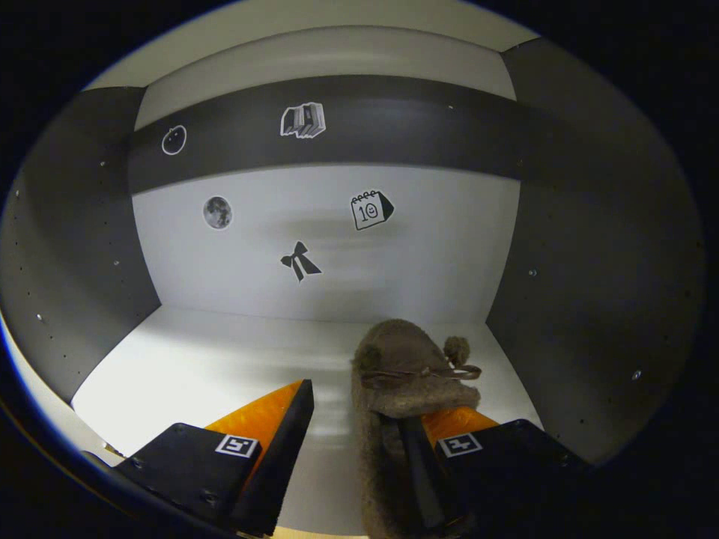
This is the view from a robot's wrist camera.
Q1. Next: point (165, 260) or point (208, 175), which is closer to the camera?
A1. Point (208, 175).

Q2. Depth difference? point (175, 295) vs. point (218, 135).
A2. 9.5 cm.

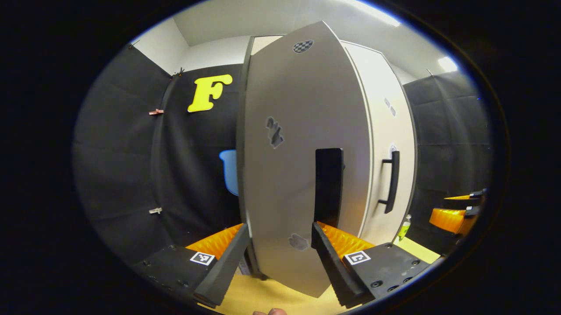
Q3. Next: point (254, 72) or point (202, 203), which is closer to the camera?
A3. Point (254, 72).

Q4. Depth difference? point (211, 229) vs. point (162, 183).
A4. 11.1 cm.

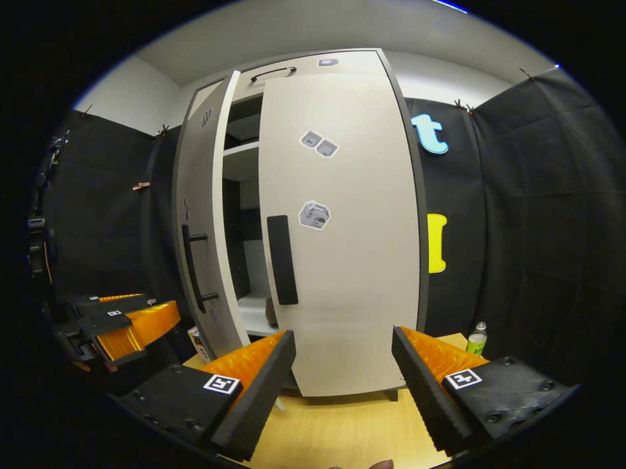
Q5. Next: point (321, 83) or point (169, 242), which is closer to the camera?
A5. Point (321, 83).

Q6. Depth difference? point (505, 266) vs. point (282, 193).
A6. 33.7 cm.

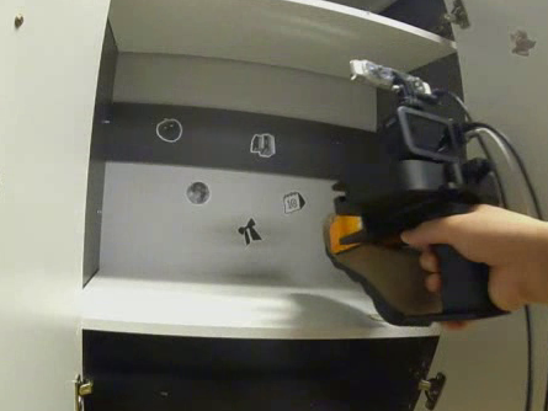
Q7. Next: point (392, 355) or point (161, 300), which is closer to the camera?
A7. Point (161, 300).

Q8. Depth difference? point (158, 11) vs. point (494, 233).
A8. 27.4 cm.

